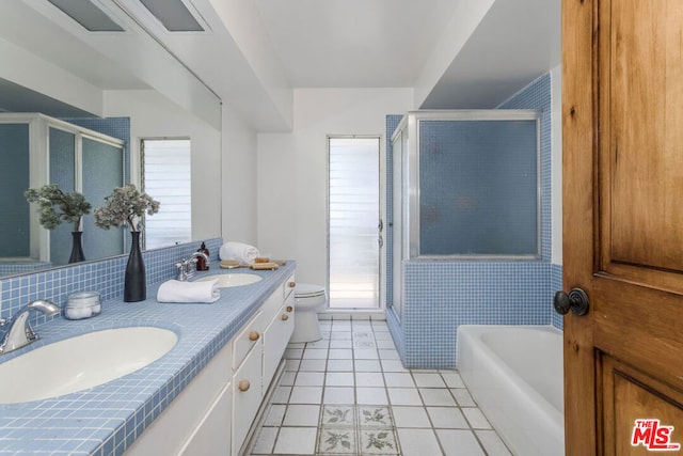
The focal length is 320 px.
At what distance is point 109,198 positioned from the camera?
4.39 ft

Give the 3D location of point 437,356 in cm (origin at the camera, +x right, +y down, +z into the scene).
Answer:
(71, 96, 237)

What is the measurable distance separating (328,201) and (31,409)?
3.03 meters

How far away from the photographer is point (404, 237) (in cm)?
264

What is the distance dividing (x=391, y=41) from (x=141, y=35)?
1788 mm

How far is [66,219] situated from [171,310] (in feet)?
1.66

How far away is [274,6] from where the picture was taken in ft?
6.98

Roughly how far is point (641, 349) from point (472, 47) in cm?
187

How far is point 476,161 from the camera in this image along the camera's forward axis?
2.38m

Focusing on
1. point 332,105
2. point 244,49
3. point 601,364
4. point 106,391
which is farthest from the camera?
point 332,105

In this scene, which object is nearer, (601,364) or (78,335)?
(601,364)

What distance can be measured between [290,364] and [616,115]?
2.39 meters

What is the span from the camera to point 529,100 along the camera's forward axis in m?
2.49

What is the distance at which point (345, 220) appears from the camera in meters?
3.56

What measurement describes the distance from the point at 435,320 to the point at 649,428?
1.71 m

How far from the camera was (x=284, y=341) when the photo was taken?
208 centimetres

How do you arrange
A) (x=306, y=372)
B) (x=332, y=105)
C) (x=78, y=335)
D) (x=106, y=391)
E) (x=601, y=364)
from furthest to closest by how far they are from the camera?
(x=332, y=105) → (x=306, y=372) → (x=78, y=335) → (x=601, y=364) → (x=106, y=391)

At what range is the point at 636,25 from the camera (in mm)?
676

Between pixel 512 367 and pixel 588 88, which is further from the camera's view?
pixel 512 367

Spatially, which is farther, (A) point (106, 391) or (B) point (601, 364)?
(B) point (601, 364)

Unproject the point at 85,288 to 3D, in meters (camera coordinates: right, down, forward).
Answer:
(-0.97, 0.23, 1.21)

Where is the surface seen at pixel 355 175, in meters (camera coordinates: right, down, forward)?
(0.16, -0.58, 3.53)

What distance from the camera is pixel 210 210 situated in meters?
2.36
